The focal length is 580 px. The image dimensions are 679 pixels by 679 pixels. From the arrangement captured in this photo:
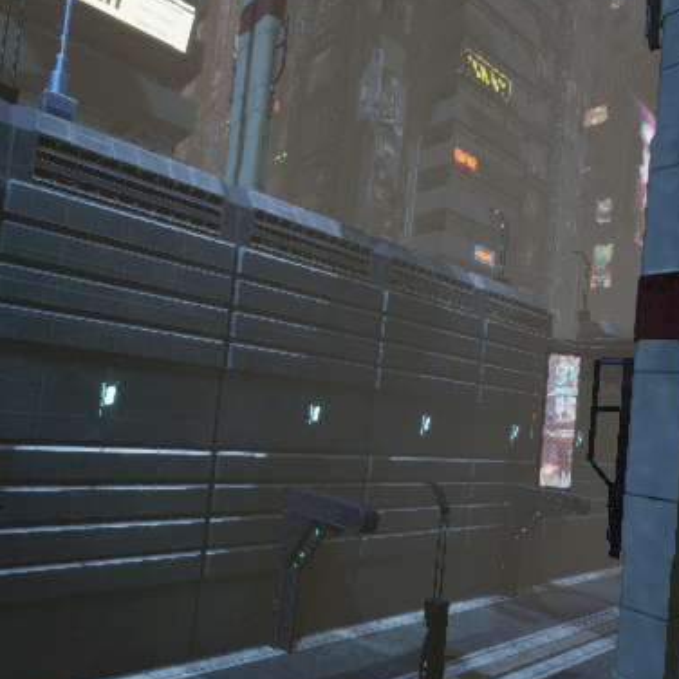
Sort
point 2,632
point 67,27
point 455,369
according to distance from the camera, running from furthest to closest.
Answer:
point 455,369, point 67,27, point 2,632

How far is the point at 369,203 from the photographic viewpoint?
34.9 metres

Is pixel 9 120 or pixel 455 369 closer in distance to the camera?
pixel 9 120

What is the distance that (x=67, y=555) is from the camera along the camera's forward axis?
13.7 metres

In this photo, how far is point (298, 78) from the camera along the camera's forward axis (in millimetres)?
40105

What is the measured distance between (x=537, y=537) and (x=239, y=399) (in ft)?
58.0

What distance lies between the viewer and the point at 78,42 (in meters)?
27.1

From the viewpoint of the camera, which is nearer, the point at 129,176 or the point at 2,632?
the point at 2,632

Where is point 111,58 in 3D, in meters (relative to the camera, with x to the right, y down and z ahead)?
(-10.59, -12.90, 28.01)

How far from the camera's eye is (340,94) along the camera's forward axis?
120 feet

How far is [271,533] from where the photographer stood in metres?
17.4

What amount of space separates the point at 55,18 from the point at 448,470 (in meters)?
25.7

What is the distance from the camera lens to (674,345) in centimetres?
913

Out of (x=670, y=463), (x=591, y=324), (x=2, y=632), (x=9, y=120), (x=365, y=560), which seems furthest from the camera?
(x=591, y=324)

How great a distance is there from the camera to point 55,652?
13.6 meters

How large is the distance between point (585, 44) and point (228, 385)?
55636 mm

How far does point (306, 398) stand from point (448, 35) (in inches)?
1269

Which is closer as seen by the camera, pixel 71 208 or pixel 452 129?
pixel 71 208

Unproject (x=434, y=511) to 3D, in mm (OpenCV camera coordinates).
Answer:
(3747, 6859, 22258)

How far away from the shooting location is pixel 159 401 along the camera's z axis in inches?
613

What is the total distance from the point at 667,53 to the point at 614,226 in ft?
172

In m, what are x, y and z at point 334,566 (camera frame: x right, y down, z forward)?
(-0.14, 7.81, 19.25)

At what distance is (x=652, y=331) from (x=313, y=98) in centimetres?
3396
